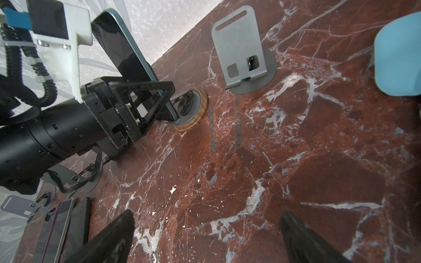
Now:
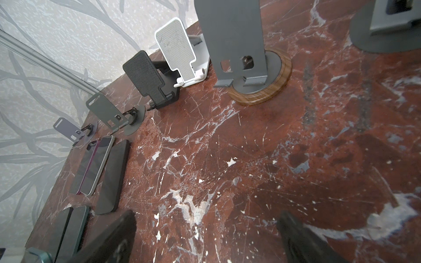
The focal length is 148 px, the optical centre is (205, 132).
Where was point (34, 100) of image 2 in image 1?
out of view
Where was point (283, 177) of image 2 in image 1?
[204, 190]
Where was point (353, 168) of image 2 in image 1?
[237, 171]
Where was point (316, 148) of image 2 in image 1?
[219, 163]
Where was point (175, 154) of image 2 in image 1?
[132, 197]
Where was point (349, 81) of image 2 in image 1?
[230, 114]
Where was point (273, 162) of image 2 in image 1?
[198, 180]
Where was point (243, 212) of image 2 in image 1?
[183, 226]
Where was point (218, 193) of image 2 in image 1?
[166, 218]
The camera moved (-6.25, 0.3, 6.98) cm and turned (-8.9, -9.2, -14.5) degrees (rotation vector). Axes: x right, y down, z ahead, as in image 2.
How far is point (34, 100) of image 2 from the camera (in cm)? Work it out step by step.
In image 1: out of view, so can't triangulate
Estimated depth ≈ 59.6 cm
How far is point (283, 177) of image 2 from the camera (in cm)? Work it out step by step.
In image 1: (204, 190)
Lens distortion: small
Corrected for the turn = (204, 190) rotated by (8.9, 9.2, 14.5) degrees = (216, 166)
Parallax in x = 216 - 283 = -67 px
Pixels from centre = 216 - 205 = 11 px
Depth = (focal length × move right - pixels from centre × move ahead) / parallax = (148 × (-6.25) - 11 × 6.98) / (-67) = (-925 - 76.78) / (-67) = -1001.78 / (-67) = 15.0 cm
